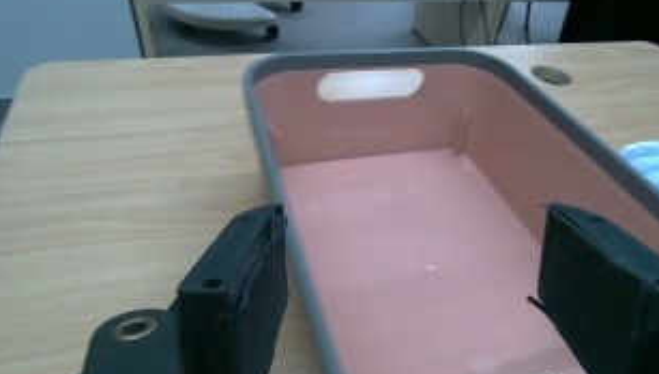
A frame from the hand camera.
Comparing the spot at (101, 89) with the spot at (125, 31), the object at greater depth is the spot at (125, 31).
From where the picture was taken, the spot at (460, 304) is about eleven inches away.
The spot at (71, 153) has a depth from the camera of fifteen inches.
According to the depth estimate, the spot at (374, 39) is seventy-nine inches from the camera.
